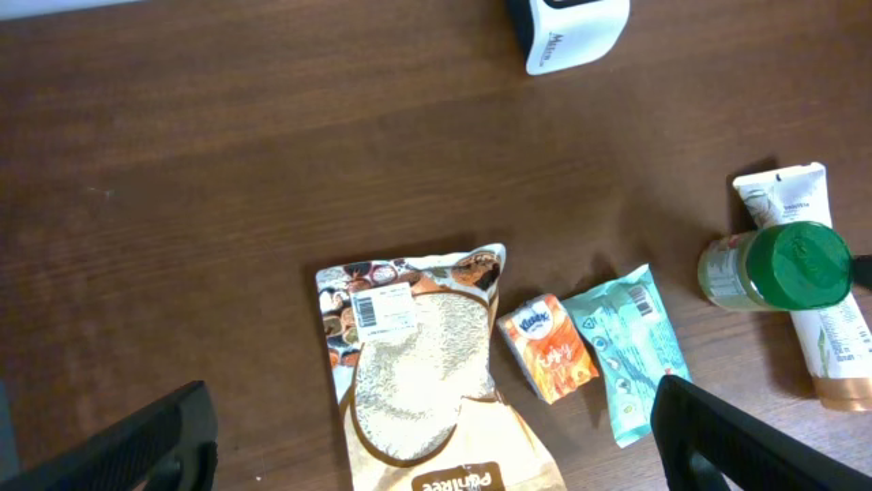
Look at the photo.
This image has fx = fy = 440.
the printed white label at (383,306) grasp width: 5 centimetres
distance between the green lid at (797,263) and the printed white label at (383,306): 31 centimetres
